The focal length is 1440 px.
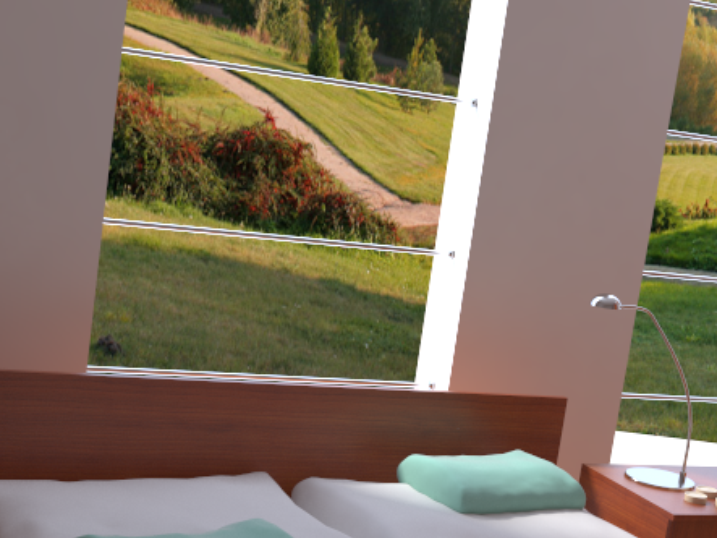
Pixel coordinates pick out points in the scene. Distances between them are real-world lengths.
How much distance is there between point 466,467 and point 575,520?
25cm

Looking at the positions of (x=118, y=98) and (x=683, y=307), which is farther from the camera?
(x=683, y=307)

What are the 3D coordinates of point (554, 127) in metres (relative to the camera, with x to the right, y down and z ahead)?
(0.48, -0.35, 3.51)

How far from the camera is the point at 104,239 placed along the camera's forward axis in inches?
208

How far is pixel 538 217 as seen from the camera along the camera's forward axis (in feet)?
11.6

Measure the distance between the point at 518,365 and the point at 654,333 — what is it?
239 centimetres

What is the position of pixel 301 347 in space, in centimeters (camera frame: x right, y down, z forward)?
(-22, 31, 560)

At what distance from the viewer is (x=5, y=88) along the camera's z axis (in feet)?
9.88

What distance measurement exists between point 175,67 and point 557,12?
2139 mm

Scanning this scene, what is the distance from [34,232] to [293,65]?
2.47 metres

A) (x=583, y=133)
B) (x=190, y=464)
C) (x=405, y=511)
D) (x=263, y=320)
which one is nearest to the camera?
(x=405, y=511)

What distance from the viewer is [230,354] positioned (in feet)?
18.1

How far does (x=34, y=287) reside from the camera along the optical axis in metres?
3.10

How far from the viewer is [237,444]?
307 centimetres

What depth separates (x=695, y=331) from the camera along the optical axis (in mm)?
5852

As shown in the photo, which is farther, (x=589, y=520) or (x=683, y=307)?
(x=683, y=307)

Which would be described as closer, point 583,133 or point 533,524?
point 533,524

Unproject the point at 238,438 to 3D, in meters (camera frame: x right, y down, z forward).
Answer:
(-0.25, 0.36, 3.07)

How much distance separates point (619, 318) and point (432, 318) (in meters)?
0.49

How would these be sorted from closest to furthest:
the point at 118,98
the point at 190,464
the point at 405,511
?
1. the point at 405,511
2. the point at 190,464
3. the point at 118,98

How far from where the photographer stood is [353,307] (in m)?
5.63

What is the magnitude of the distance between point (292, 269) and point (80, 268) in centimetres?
243

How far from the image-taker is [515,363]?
11.8ft
